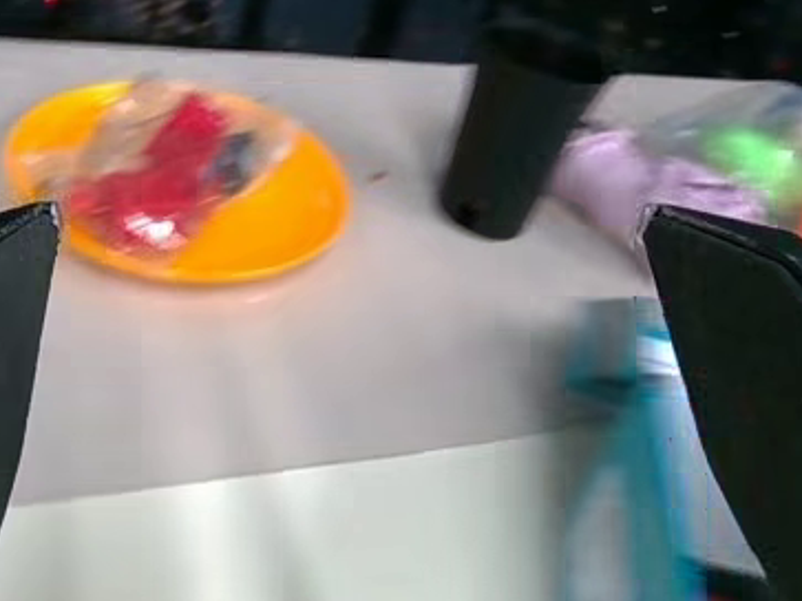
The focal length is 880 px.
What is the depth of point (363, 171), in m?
0.529
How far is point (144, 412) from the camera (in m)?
0.341
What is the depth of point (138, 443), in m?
0.327
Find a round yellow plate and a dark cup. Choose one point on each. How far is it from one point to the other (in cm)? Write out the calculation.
Round yellow plate: at (283, 224), depth ≈ 44.6 cm
Dark cup: at (518, 135), depth ≈ 45.6 cm
Difference in the image plane ≈ 13.0 cm
Depth difference = 45.6 - 44.6 = 1.0 cm
Total distance = sqrt(difference in the image plane^2 + depth difference^2) = sqrt(13.0^2 + 1.0^2) = 13.0 cm
